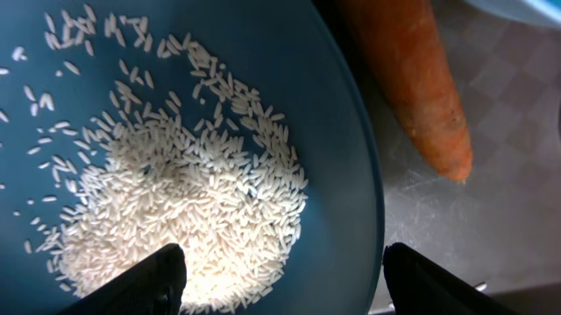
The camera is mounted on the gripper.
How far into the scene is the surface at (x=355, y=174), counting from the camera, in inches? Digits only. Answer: 4.1
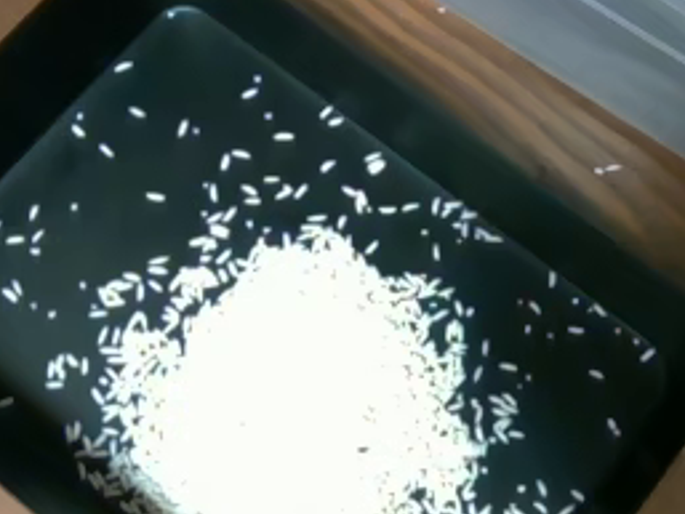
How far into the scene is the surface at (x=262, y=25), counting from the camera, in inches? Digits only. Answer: 13.6
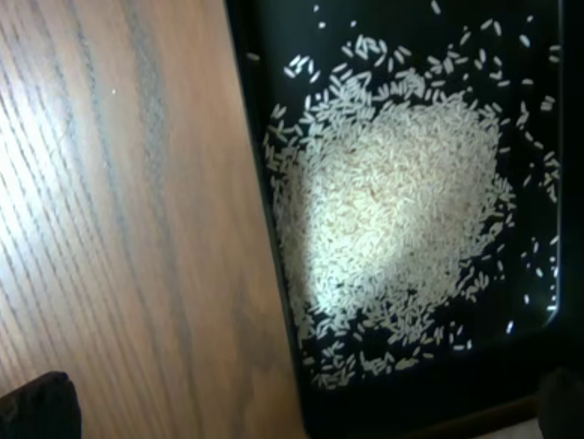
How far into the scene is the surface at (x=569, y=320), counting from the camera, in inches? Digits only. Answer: 11.7
